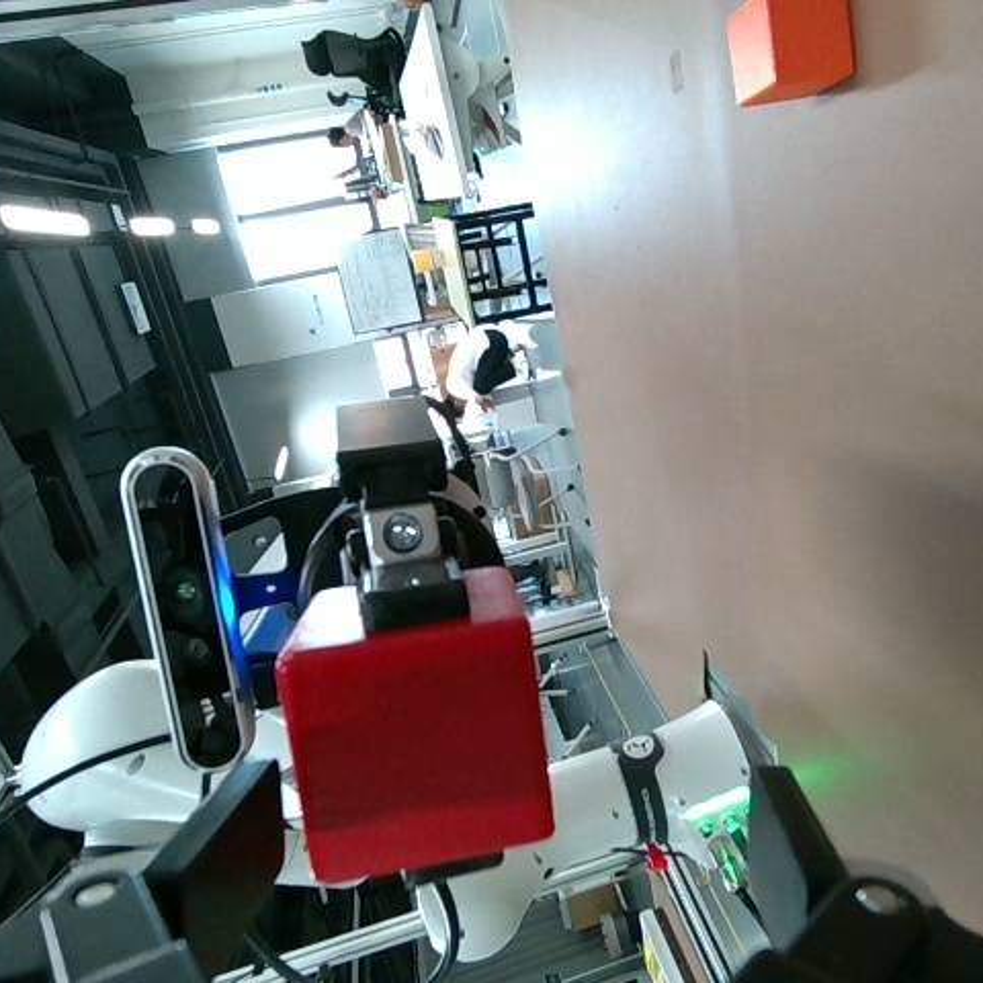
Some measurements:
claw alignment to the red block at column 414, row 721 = left by 2.4 cm / up by 1.1 cm
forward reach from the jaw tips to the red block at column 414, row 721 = 0.6 cm
